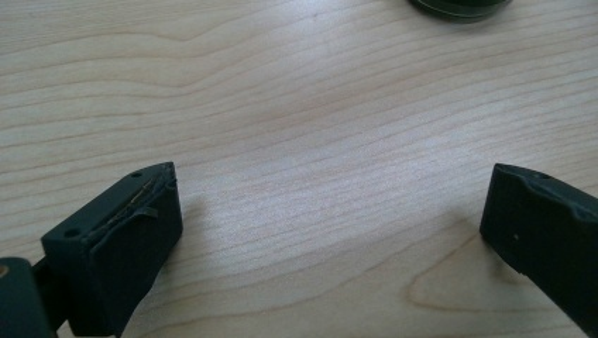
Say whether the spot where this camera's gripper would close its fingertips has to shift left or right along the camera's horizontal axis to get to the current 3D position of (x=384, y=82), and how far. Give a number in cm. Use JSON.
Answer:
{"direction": "right", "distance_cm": 2.3}

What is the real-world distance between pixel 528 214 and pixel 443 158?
1.65 inches

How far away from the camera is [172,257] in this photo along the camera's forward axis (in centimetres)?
9.2

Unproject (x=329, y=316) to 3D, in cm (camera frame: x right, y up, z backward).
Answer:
(0.8, -4.1, -8.5)

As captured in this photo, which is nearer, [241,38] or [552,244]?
[552,244]

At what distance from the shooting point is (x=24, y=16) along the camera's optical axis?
13.5 cm

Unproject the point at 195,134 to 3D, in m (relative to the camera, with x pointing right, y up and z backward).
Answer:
(-0.037, 0.012, -0.110)

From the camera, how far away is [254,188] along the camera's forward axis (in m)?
0.101

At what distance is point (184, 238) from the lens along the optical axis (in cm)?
9.4

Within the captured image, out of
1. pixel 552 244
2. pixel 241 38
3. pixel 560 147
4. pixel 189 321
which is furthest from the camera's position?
pixel 241 38

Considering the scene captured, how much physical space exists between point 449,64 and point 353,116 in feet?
0.155

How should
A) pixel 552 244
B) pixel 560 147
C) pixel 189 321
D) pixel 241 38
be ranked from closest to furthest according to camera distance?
pixel 552 244, pixel 189 321, pixel 560 147, pixel 241 38

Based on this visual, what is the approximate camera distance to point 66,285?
0.189 ft

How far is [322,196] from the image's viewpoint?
10.0 cm

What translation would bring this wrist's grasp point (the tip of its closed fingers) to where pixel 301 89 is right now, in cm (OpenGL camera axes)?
(-0.9, 3.3, -0.6)

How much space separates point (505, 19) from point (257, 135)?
0.394 feet

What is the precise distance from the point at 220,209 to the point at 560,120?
0.411ft

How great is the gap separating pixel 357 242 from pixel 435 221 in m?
0.026

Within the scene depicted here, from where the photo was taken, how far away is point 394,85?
0.118 metres

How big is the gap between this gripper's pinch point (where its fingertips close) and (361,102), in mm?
31

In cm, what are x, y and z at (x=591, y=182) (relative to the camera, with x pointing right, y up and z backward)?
(9.7, -0.4, -10.1)

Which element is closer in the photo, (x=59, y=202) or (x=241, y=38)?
(x=59, y=202)

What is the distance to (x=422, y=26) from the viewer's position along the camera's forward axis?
0.131 m

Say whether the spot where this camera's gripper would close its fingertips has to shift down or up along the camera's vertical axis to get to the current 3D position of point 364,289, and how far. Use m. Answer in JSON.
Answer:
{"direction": "down", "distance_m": 0.033}

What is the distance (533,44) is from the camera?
0.414 ft

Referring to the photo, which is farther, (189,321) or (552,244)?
(189,321)

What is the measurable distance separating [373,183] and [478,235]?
36 mm
